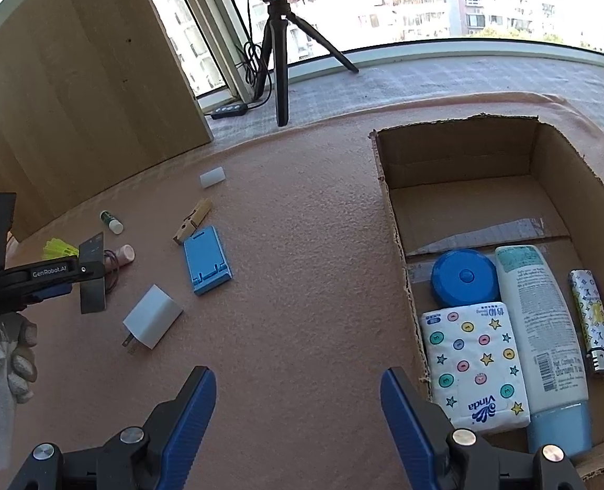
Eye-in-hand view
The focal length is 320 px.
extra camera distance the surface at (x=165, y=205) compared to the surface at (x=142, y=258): 2.0 inches.
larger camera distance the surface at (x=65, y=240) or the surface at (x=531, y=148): The surface at (x=65, y=240).
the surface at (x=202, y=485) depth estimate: 6.6 inches.
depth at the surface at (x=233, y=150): 16.3 inches.
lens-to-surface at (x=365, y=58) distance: 19.7 inches.
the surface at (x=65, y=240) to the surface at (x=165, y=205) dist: 9.2 inches.
